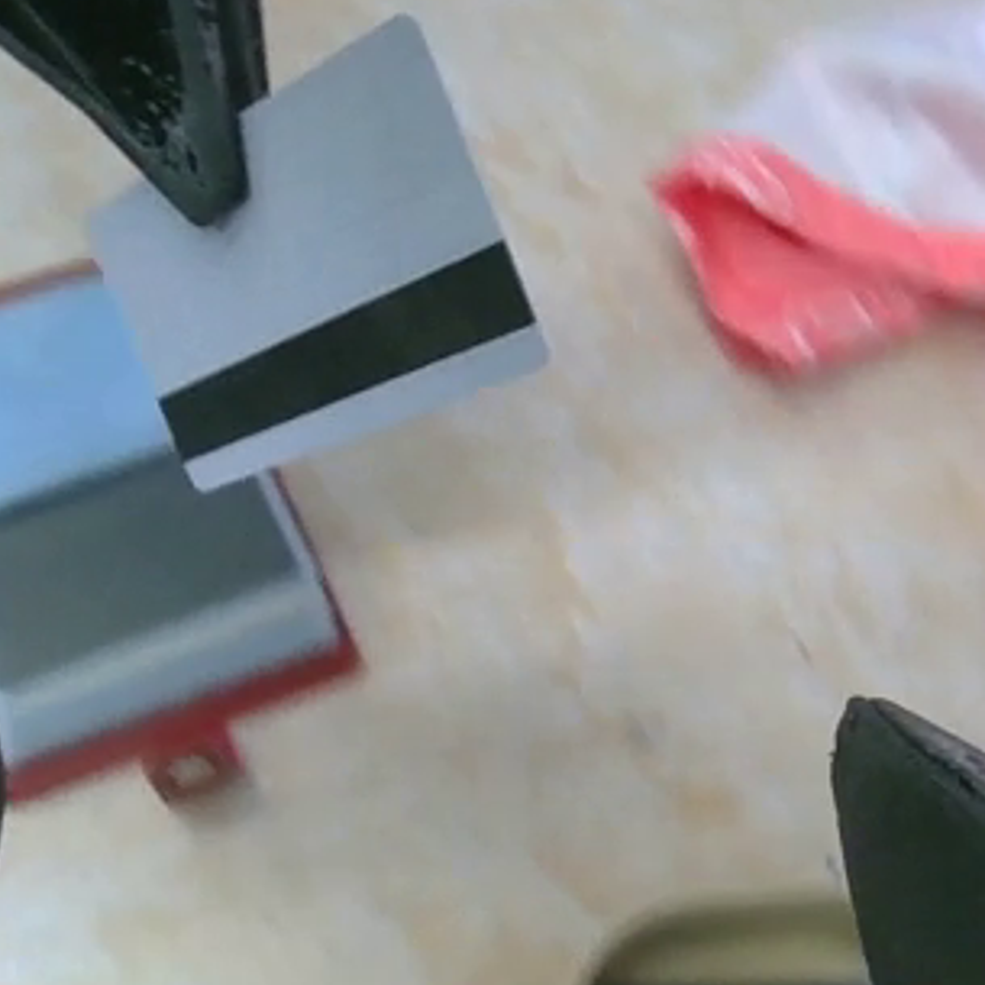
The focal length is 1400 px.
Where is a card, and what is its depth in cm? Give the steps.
Position in the image: (334, 314)
Edges: (245, 113), (376, 429)
Apparent size = sqrt((376 - 245)**2 + (429 - 113)**2) = 342 px
Physical size ~ 5.4 cm
Depth = focal length * physical size / apparent size = 1400 * 5.4 / 342 = 22.1 cm
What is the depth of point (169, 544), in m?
0.383
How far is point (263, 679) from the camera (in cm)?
37.7
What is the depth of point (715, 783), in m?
0.382
